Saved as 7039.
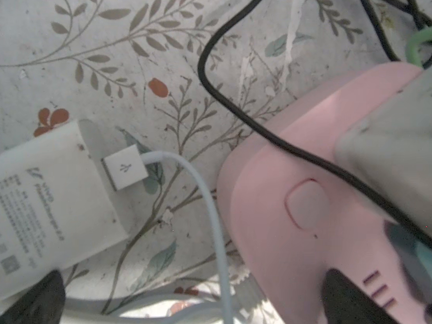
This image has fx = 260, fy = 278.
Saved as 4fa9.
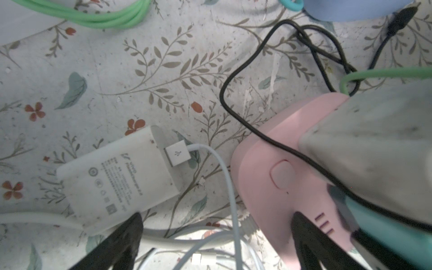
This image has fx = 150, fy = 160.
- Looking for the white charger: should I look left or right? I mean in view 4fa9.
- Left
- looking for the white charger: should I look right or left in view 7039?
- Left
